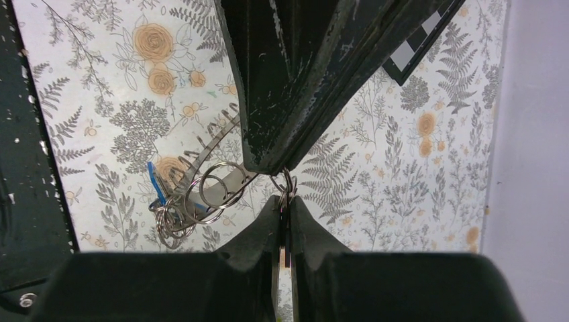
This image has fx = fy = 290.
What's the depth of the spot at pixel (418,120) in this frame? Tell me briefly. The spot at pixel (418,120) sits about 19.1 inches away.
Say which is nearer to the lens: the spot at pixel (422,132) or the spot at pixel (276,105). Tell me briefly. The spot at pixel (276,105) is closest.
Looking at this photo, what's the depth of the spot at pixel (368,145)? Tell me briefly. Maybe 17.9 inches.
